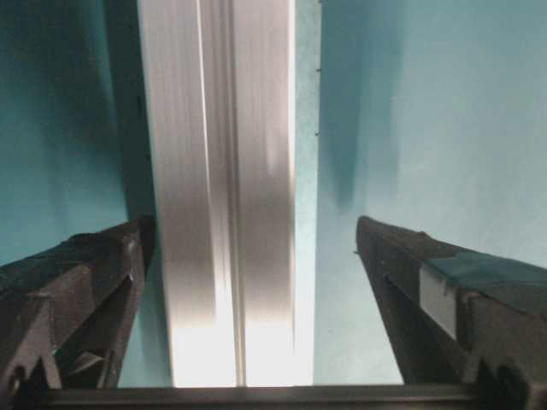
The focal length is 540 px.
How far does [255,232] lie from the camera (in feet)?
0.47

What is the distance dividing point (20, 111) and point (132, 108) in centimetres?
3.3

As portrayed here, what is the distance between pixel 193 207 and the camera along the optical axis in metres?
0.14

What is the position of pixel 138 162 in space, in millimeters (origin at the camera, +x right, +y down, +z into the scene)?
(-38, -12, 163)

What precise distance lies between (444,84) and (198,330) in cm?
9.9

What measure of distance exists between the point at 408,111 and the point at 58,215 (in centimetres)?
11.0

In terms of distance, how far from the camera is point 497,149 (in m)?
0.16

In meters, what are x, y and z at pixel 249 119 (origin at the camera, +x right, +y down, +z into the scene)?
(-0.004, -0.020, 0.133)

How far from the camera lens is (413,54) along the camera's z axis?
0.15 meters

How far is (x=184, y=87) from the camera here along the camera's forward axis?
13.1 centimetres

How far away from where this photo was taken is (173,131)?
0.439 ft

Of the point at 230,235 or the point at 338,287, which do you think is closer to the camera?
the point at 230,235

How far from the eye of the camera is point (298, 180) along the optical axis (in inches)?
6.53

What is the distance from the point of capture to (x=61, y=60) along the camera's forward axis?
5.99 inches

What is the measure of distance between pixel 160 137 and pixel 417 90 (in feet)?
0.25

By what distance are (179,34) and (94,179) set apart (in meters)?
0.06

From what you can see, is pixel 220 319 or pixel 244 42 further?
pixel 220 319

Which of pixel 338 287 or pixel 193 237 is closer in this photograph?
pixel 193 237

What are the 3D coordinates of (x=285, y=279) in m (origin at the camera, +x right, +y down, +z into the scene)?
(0.006, 0.021, 0.146)

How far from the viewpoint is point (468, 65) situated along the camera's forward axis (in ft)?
0.51

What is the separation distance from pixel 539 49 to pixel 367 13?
0.05 m
